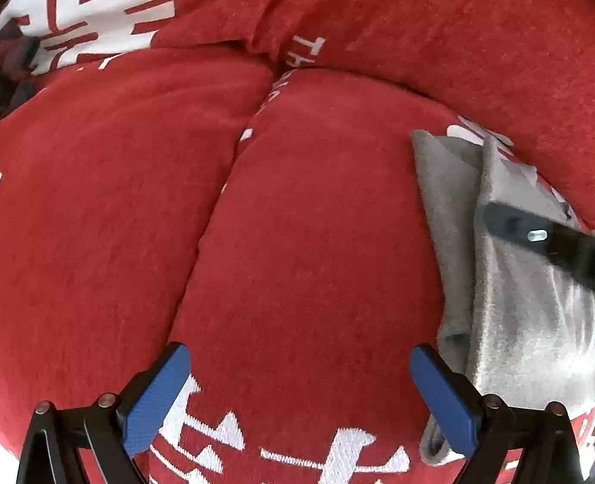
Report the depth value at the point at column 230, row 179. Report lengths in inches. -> around 7.4 inches
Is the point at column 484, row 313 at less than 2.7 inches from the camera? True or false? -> false
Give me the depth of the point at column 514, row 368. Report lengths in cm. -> around 12.5 centimetres
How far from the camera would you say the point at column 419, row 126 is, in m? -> around 0.215 metres
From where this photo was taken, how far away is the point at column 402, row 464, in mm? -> around 115 millimetres
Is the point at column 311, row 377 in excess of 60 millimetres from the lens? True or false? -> true
